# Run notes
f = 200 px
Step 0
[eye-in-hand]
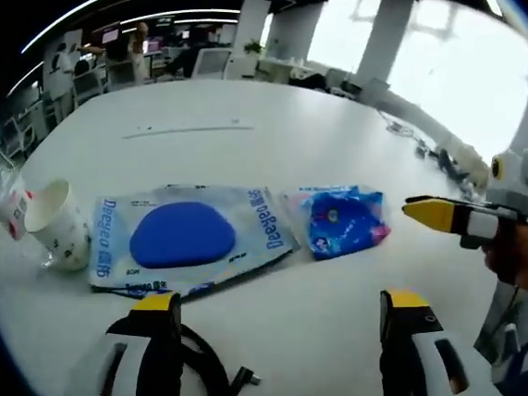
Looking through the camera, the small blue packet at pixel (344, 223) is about 9.1 inches away.
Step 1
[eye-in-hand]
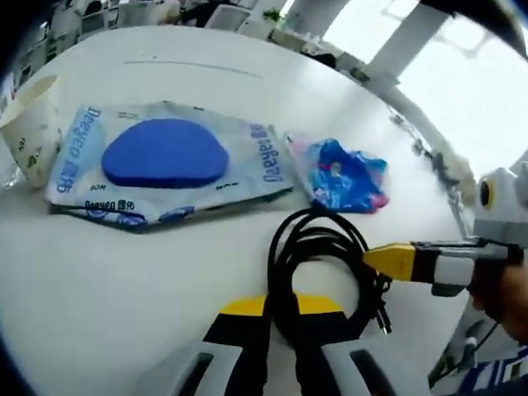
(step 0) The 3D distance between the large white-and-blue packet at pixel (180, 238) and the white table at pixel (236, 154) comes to 7.3 inches.
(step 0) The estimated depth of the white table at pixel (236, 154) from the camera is 12.7 inches.
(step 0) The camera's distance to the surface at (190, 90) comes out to 24.3 inches.
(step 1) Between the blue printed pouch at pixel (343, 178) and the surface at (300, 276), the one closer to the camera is the surface at (300, 276).
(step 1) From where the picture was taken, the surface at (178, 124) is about 6.4 inches away.
